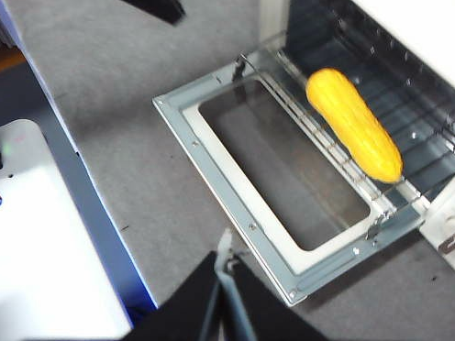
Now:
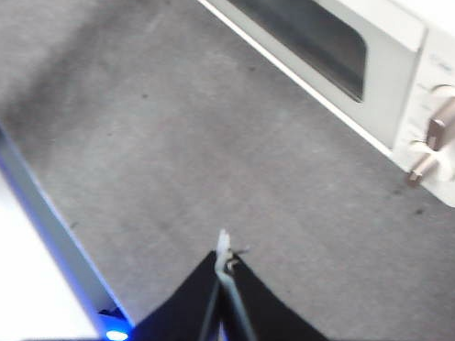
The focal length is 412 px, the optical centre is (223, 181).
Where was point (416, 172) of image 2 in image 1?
out of view
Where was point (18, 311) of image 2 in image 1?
[55, 296]
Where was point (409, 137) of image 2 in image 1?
[450, 213]
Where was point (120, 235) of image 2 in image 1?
[169, 246]
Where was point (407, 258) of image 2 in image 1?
[421, 315]
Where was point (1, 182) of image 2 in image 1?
[58, 175]
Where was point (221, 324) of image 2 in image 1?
on the gripper
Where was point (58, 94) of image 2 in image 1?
[128, 112]
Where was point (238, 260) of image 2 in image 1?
on the gripper
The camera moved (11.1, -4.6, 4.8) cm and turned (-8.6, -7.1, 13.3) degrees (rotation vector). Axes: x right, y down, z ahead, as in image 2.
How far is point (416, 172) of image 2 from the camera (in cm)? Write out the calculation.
Same point in image 1: out of view, so can't triangulate
Depth by eye ≈ 27.5 cm
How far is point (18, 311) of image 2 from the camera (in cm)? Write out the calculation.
Same point in image 1: (55, 296)
Lens distortion: small
Corrected for the turn = (55, 296) rotated by (8.6, 7.1, -13.3) degrees = (138, 256)
Disparity in x = 138 - 18 = 120 px
Pixels from centre = 138 - 223 = -85 px
Depth = (focal length * move right - pixels from centre * move ahead) / disparity = (412 * 11.1 - (-85) * 4.8) / 120 = (4573.2 - (-408)) / 120 = 4981.2 / 120 = 41.5 cm
